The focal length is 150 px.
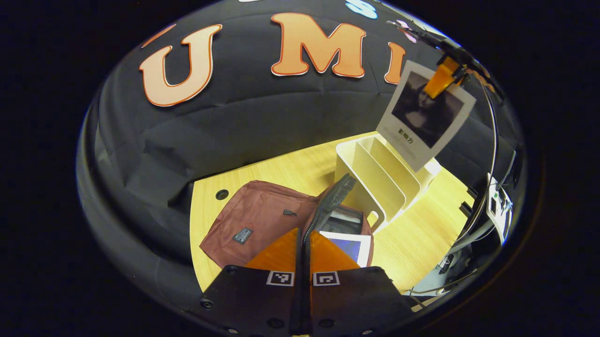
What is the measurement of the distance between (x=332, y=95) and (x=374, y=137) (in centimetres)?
24.6

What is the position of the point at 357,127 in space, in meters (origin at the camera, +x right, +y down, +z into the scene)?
(0.299, -0.257, 0.705)

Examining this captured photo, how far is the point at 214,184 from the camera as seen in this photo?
562mm

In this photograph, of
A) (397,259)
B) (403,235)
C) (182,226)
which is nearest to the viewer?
(397,259)

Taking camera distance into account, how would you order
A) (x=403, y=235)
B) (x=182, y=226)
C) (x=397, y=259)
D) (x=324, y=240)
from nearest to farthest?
(x=324, y=240) < (x=397, y=259) < (x=403, y=235) < (x=182, y=226)

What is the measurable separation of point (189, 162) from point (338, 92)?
26.42 inches

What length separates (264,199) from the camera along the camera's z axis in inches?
14.55

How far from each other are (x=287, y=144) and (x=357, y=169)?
315 mm

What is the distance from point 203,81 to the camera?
29.4 cm

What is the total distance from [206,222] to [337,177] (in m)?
0.48

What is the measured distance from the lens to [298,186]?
529 mm

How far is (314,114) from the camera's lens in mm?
554

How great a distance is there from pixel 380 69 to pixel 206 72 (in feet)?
2.27

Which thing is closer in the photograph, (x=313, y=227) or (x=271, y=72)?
(x=313, y=227)

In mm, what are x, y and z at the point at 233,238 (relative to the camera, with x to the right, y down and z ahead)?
(-146, 168, 276)

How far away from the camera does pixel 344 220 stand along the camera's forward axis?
0.34 metres

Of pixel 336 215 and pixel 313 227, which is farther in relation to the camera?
pixel 336 215

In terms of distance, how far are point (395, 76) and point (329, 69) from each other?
16.78 inches

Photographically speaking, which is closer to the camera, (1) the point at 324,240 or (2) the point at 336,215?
(1) the point at 324,240

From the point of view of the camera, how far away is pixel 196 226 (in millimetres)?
403

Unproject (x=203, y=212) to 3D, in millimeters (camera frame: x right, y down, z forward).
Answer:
(-357, 173, 454)

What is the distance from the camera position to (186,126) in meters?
0.38

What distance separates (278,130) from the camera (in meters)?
0.55
